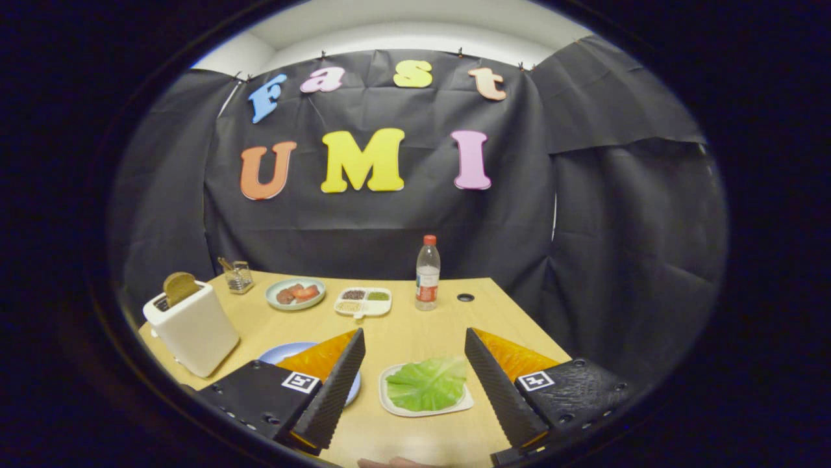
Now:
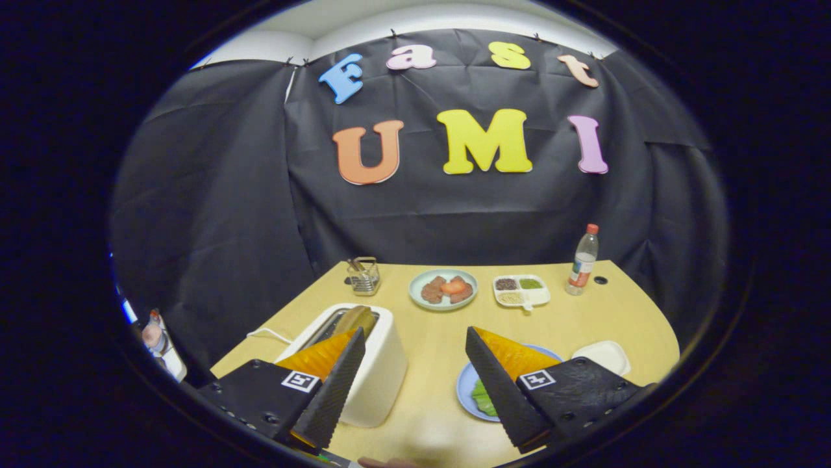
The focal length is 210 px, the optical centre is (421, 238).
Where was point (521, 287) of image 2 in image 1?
[366, 298]
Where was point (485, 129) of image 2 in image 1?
[362, 149]
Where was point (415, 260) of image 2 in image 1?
[291, 270]
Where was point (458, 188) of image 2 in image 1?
[333, 205]
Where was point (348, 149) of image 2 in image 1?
[250, 166]
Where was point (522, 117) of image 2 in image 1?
[400, 136]
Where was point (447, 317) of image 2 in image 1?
[288, 316]
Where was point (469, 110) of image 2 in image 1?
[351, 132]
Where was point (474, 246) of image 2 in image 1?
[343, 261]
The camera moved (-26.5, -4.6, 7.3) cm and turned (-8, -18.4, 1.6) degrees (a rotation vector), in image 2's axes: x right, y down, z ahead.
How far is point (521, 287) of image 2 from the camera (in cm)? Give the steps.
Same point in image 1: (366, 298)
Lens distortion: too large to triangulate
Depth ≈ 55.6 cm
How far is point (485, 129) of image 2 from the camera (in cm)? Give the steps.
Same point in image 1: (362, 149)
Lens distortion: too large to triangulate
Depth ≈ 68.5 cm
